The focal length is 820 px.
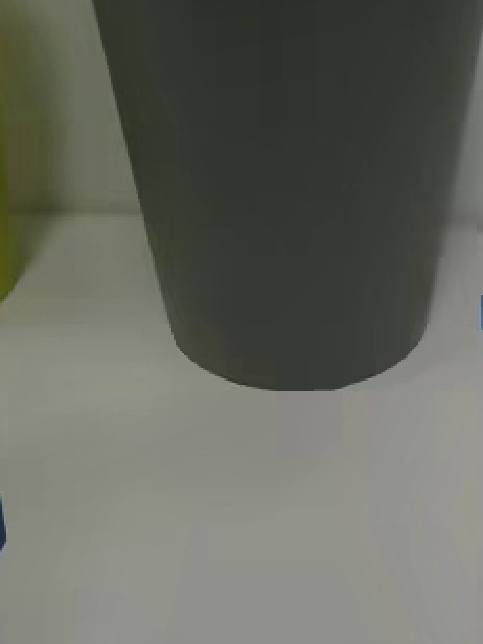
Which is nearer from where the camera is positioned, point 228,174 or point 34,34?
point 228,174

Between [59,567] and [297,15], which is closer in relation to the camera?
[297,15]

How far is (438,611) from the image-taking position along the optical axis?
32.8 cm

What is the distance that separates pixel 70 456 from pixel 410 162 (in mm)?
216

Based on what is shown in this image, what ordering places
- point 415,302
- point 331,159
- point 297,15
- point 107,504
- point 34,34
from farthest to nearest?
1. point 34,34
2. point 415,302
3. point 107,504
4. point 331,159
5. point 297,15

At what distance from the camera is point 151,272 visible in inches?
21.35

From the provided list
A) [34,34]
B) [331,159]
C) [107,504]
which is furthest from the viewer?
[34,34]

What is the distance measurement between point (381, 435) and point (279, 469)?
5.5 cm

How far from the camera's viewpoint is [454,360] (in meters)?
0.452

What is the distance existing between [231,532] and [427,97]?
0.209 metres

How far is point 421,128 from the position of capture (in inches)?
14.10

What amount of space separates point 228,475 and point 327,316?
0.090 metres

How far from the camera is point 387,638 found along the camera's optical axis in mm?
321

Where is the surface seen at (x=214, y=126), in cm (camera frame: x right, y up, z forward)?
(-1.1, 8.3, 34.5)

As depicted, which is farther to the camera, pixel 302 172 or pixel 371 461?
pixel 371 461

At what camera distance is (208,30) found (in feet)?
1.029

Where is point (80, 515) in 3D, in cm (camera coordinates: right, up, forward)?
(-7.1, -8.6, 38.1)

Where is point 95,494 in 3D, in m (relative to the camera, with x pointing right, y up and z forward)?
(-0.067, -0.079, 0.390)

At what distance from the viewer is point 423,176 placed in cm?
37.9

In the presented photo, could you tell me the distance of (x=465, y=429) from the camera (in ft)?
1.337

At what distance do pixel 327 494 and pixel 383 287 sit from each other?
0.344 ft

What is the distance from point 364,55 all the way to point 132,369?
8.79 inches

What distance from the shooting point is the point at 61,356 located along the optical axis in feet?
1.559
